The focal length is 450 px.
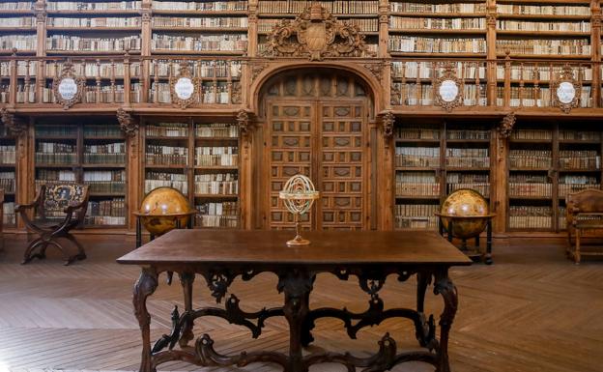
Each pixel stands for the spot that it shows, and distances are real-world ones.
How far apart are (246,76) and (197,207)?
2.11 m

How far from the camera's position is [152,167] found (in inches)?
270

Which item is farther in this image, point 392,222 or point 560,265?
point 392,222

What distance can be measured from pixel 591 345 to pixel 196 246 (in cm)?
260

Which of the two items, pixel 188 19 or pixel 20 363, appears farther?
pixel 188 19

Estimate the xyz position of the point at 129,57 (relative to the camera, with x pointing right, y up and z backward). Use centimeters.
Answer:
(-248, 185, -650)

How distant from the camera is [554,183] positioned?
6738 mm

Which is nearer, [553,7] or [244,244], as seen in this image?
[244,244]

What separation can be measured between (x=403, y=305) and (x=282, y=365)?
1655 mm

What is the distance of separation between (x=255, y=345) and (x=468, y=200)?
3584 millimetres

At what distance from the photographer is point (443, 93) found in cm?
642

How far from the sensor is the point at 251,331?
3059 millimetres

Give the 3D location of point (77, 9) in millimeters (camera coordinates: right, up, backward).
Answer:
(-3494, 2762, -7059)

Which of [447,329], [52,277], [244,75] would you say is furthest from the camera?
[244,75]

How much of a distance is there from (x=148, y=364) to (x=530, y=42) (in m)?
7.13

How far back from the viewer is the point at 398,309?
2.86 metres

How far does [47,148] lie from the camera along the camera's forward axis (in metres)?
6.95

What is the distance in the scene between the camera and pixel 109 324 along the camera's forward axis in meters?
3.28

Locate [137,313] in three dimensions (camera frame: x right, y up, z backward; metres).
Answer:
(-0.85, -0.66, -2.34)

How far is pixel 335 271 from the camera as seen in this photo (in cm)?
228

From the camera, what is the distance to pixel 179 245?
2.55m

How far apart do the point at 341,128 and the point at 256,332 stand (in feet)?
15.2

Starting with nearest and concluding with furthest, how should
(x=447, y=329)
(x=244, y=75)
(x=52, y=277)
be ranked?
(x=447, y=329)
(x=52, y=277)
(x=244, y=75)
